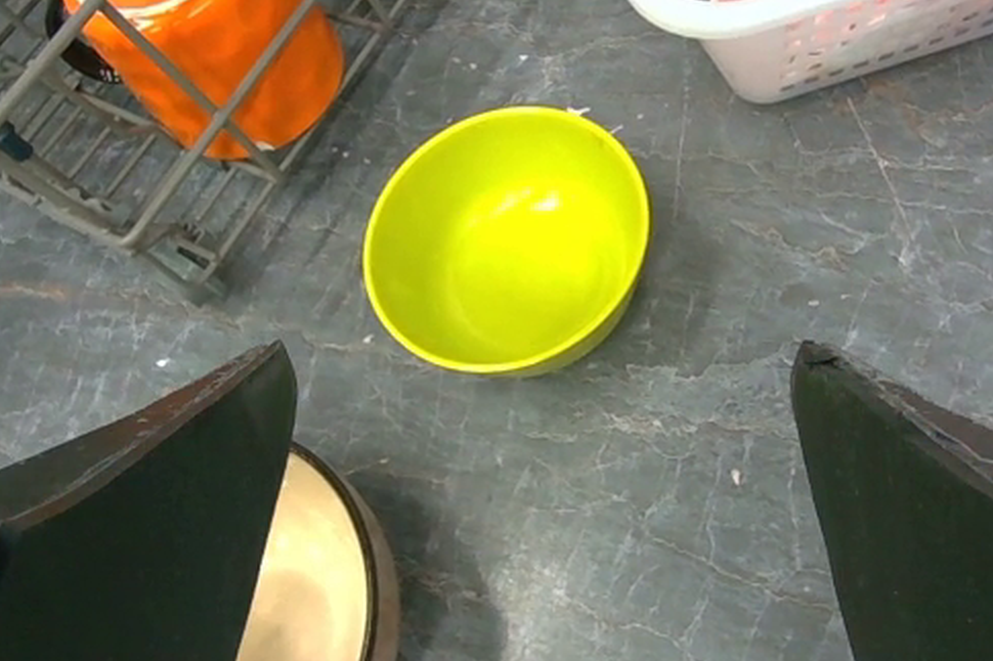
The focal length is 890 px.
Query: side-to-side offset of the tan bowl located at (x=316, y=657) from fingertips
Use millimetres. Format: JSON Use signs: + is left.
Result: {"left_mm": 85}
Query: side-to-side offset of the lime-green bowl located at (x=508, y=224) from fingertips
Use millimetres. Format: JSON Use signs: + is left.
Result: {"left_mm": 17}
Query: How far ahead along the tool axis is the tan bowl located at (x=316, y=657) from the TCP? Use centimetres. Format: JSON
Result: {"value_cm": 1}
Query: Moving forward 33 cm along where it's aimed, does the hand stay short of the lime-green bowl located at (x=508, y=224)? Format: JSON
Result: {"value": false}
